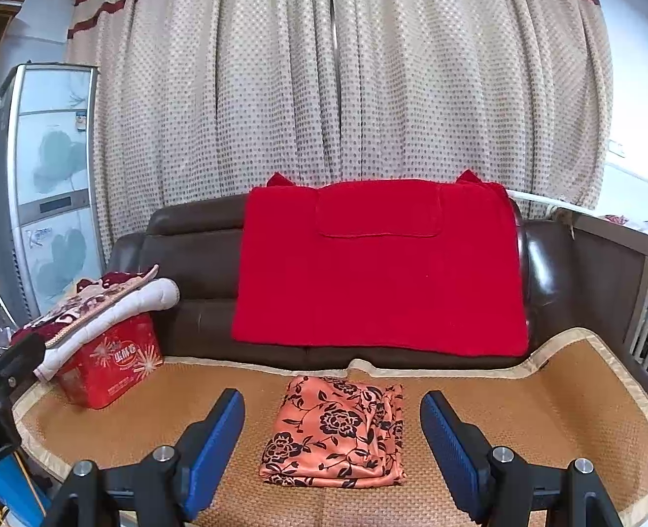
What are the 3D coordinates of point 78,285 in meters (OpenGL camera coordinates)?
(-1.078, -0.048, -1.009)

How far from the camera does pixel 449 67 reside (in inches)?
38.58

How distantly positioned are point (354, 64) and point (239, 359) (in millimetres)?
1147

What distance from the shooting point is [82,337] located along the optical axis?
548 mm

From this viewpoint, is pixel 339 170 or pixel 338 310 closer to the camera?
pixel 338 310

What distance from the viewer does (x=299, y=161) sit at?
45.97 inches

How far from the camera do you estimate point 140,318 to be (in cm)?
79.0

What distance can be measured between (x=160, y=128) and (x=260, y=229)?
0.775m

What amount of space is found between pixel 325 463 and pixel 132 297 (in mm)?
668

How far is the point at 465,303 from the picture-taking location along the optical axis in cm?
81.3

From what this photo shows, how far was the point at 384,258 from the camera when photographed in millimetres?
888

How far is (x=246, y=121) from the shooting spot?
1.139 metres

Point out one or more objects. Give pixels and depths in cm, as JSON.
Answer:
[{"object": "folded orange floral garment", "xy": [340, 434], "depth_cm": 46.9}, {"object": "red box", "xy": [114, 364], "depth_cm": 66.0}, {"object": "woven mat", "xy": [545, 406], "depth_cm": 53.7}, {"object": "red blanket", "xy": [380, 264], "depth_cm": 88.6}]

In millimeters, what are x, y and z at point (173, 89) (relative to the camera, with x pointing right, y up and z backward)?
(-673, 816, -1095)

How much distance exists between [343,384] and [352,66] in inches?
43.71

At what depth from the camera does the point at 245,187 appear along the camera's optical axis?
1.216 metres

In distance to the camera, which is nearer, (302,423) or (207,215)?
(302,423)

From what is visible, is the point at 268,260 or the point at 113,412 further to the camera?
the point at 268,260
